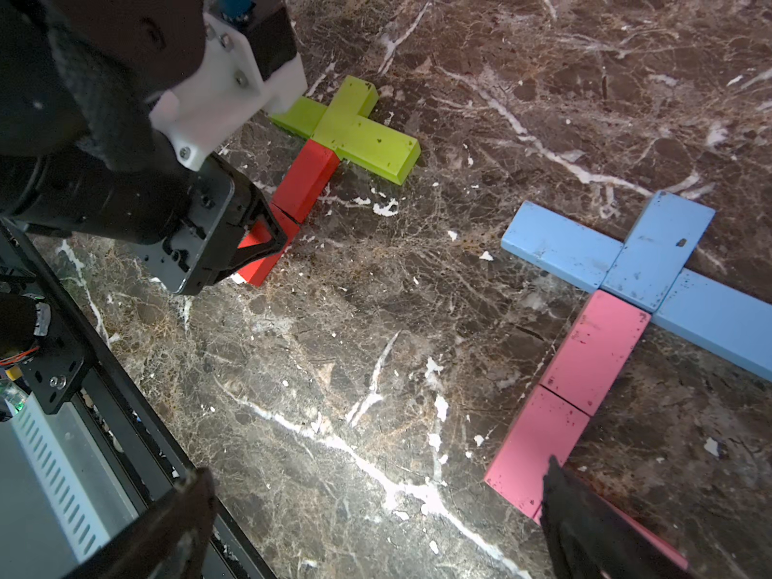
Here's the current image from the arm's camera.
Q: What is the current distance between the fingertips and the light blue crossbar at pixel 659,252?
1) 11.7 inches
2) 7.5 inches
A: 2
